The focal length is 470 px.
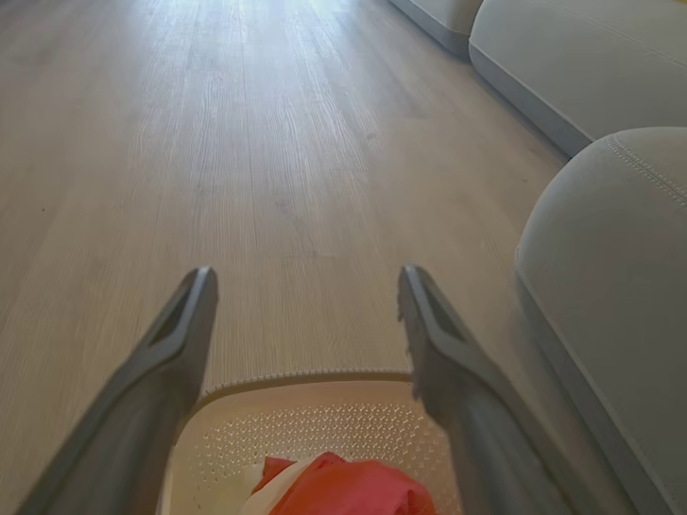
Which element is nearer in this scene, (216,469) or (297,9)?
(216,469)

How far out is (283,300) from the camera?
2.463 feet

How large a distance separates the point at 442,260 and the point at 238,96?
31.22 inches

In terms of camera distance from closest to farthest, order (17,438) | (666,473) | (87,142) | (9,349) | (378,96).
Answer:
(666,473) → (17,438) → (9,349) → (87,142) → (378,96)

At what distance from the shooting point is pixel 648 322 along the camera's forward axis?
486mm

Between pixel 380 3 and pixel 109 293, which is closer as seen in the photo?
pixel 109 293

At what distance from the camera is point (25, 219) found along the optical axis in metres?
0.811

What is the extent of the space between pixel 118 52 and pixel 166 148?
0.669 meters

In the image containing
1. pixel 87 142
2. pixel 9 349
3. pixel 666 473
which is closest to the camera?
pixel 666 473

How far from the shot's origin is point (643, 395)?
0.493m

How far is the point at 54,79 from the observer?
1.249 m

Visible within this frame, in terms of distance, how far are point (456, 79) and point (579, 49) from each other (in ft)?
1.746

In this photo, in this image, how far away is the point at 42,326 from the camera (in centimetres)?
65.2

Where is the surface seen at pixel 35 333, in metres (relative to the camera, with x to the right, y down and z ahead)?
(-0.439, 0.109, 0.644)

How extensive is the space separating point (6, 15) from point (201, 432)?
196.0cm

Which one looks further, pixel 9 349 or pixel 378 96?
pixel 378 96

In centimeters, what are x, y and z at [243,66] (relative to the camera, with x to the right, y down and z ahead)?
(-32.9, -62.5, 146.9)

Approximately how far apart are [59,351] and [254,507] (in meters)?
0.372

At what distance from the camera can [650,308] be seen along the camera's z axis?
484 millimetres

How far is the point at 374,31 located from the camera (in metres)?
1.941

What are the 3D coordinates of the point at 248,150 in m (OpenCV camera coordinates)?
(-0.229, -0.255, 1.089)

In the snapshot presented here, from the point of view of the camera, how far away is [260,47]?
64.17 inches

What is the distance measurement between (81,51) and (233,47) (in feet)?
1.642
